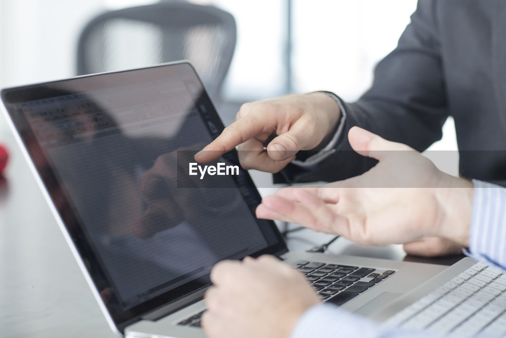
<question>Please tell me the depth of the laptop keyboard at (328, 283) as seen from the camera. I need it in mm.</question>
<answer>799 millimeters.</answer>
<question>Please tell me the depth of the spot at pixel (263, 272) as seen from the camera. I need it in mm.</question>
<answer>664 millimeters.</answer>
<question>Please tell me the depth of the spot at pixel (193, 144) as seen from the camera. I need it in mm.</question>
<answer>886 millimeters.</answer>
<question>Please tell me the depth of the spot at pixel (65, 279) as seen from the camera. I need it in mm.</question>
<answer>860 millimeters.</answer>
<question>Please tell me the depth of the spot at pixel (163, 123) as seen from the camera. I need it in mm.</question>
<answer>870 millimeters.</answer>
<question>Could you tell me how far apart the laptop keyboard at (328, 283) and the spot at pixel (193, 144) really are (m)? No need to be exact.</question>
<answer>0.22 meters.</answer>
